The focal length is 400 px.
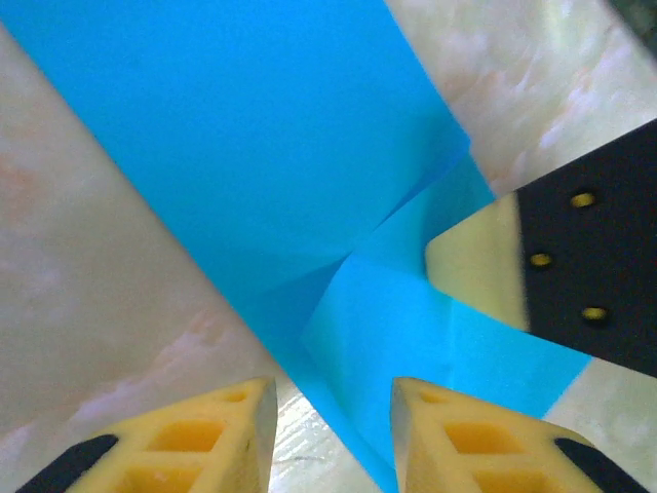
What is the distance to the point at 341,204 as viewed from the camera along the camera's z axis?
0.416ft

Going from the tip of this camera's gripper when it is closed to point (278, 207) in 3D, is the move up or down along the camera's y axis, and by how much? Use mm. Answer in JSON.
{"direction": "up", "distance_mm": 41}

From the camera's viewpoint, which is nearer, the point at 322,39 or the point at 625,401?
the point at 322,39

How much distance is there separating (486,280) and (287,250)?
0.057 m

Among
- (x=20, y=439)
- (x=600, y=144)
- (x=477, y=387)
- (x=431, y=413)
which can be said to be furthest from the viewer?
(x=600, y=144)

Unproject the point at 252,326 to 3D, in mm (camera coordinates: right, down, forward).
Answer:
(-22, 23, 117)

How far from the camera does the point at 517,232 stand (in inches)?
4.00

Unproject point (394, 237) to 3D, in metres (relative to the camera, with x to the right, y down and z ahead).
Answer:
(0.022, -0.003, 0.134)

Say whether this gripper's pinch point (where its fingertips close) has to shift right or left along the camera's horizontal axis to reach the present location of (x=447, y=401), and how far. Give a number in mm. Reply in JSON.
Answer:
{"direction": "right", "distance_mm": 22}

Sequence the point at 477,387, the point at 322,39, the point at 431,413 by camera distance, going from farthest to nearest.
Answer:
the point at 477,387, the point at 322,39, the point at 431,413

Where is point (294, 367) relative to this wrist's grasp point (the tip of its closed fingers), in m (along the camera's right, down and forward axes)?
(-0.011, 0.007, 0.026)

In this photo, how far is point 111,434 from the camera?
6.6 cm

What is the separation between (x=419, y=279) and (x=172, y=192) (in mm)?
83

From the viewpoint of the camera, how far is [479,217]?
110mm

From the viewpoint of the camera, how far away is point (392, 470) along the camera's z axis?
0.134 meters

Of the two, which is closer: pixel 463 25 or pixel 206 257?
pixel 206 257

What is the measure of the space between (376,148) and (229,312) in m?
0.069

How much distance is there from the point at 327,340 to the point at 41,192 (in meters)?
0.086

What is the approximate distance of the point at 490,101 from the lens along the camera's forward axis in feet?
0.489

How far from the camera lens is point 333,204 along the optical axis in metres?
0.126

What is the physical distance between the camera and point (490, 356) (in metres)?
0.149

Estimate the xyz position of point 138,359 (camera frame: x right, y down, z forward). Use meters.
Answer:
(-0.050, 0.030, 0.106)

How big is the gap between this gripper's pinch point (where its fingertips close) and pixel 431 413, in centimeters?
2.9

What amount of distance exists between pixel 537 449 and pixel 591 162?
0.066 m

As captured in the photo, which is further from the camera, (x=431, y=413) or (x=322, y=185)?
(x=322, y=185)

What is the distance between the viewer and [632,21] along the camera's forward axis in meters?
0.178

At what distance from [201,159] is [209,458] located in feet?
0.256
